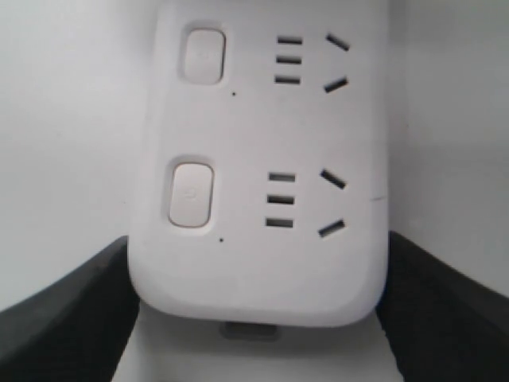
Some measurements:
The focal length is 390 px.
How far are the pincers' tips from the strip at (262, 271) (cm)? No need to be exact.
I estimate 2 cm.
